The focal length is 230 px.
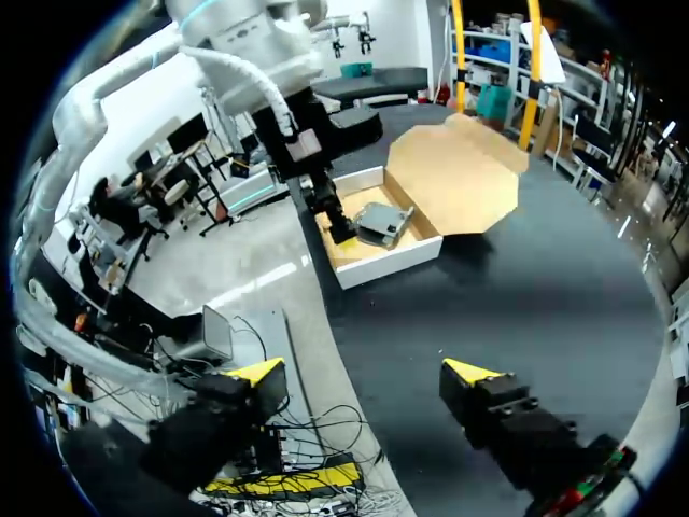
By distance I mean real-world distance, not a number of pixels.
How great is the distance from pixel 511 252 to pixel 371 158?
0.370 metres

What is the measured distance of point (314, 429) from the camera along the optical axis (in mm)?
757

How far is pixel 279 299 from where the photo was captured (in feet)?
3.933

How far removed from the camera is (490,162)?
0.279 metres

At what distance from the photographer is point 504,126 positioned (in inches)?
78.85

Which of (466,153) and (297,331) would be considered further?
(297,331)

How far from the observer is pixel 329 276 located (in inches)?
12.45

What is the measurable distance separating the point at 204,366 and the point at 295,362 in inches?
18.49

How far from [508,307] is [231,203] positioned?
1.851m

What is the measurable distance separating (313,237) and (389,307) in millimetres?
176

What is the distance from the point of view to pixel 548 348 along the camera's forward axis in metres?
0.210

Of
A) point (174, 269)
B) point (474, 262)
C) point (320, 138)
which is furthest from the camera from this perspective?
point (174, 269)

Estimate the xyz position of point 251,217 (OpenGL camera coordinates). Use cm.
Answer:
(-90.1, 49.1, -167.3)

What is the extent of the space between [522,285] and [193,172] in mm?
3244

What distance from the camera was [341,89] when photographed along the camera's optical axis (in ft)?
3.645

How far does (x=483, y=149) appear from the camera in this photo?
290 millimetres

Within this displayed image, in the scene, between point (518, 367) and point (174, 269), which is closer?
point (518, 367)

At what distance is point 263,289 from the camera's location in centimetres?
125.5

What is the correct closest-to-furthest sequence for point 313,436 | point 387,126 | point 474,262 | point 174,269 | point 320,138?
point 320,138 → point 474,262 → point 387,126 → point 313,436 → point 174,269

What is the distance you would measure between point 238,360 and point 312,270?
64.3 cm

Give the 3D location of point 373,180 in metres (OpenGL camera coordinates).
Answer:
(0.024, 0.179, -0.395)

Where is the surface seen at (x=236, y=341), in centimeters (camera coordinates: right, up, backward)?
(-62.4, -33.1, -98.2)

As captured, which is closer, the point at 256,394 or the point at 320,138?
the point at 256,394
